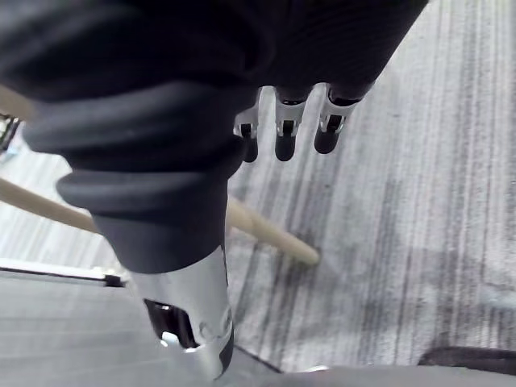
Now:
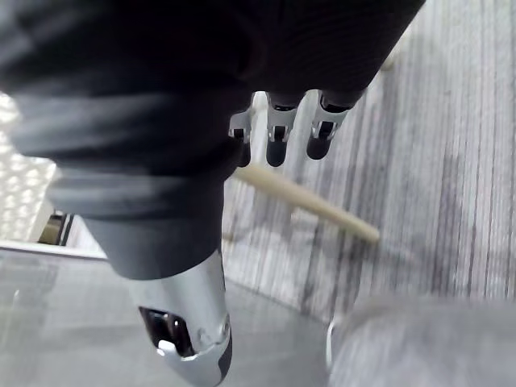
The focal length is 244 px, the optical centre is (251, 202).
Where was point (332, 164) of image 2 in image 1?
[279, 175]
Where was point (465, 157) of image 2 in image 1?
[406, 184]
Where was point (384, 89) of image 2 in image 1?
hidden
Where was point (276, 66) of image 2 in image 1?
on the gripper
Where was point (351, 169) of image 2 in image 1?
[298, 183]
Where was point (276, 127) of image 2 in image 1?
on the gripper
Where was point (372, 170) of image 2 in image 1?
[318, 187]
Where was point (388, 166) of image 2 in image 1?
[333, 184]
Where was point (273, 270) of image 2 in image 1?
hidden
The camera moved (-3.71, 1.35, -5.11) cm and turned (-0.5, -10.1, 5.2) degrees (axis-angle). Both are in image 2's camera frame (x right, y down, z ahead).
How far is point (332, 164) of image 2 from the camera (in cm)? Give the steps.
Match in image 1: (279, 175)
Lens distortion: small
With the camera's turn undone = (279, 175) rotated by (0.5, 10.1, -5.2) degrees = (321, 167)
Parallax in x = 321 - 332 = -11 px
Pixels from centre = 321 - 251 = 70 px
Depth = (focal length * move right - pixels from centre * move ahead) / parallax = (244 * (-3.71) - 70 * (-5.11)) / (-11) = (-905.24 - (-357.7)) / (-11) = -547.54 / (-11) = 49.8 cm
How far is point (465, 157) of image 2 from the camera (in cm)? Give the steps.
Match in image 1: (406, 184)
Lens distortion: small
With the camera's turn undone = (406, 184) rotated by (0.5, 10.1, -5.2) degrees = (472, 161)
Parallax in x = 472 - 465 = 7 px, too small to triangulate
Estimated depth ≈ 34.4 cm
